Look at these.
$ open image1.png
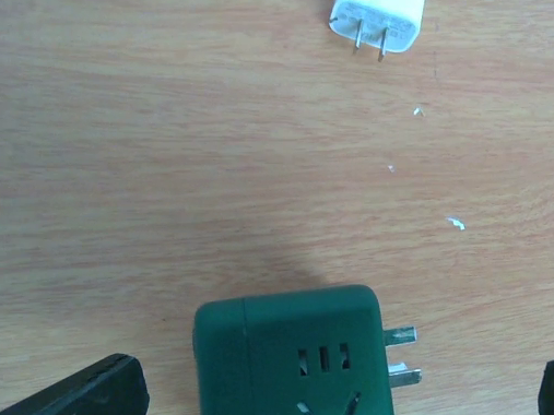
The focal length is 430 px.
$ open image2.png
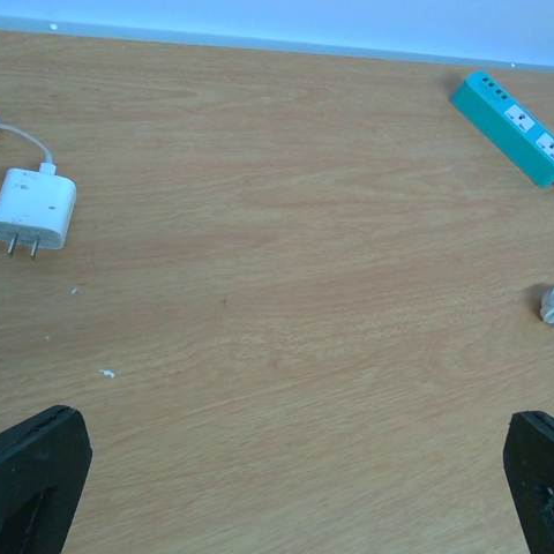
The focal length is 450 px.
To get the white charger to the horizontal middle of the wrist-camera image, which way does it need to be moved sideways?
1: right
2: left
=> 1
